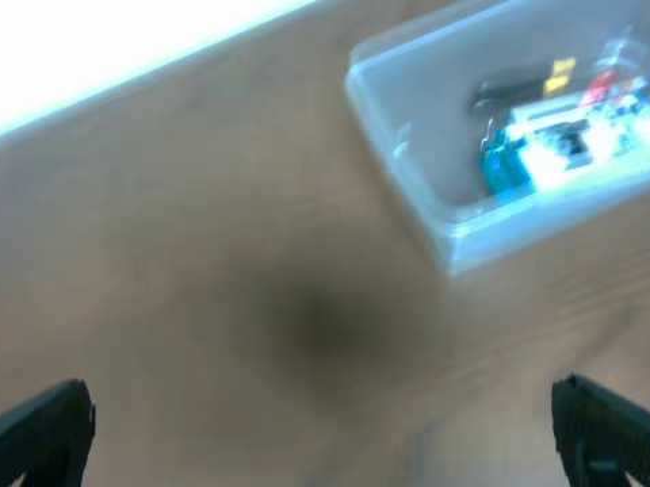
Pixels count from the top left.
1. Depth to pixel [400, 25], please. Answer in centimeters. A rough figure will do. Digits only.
54
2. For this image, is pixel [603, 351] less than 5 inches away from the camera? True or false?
false
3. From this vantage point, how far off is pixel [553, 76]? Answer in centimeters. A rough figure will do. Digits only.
44
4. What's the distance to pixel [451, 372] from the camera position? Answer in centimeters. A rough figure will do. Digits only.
33
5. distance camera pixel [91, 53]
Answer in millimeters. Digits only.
557
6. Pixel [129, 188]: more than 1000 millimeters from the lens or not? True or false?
false
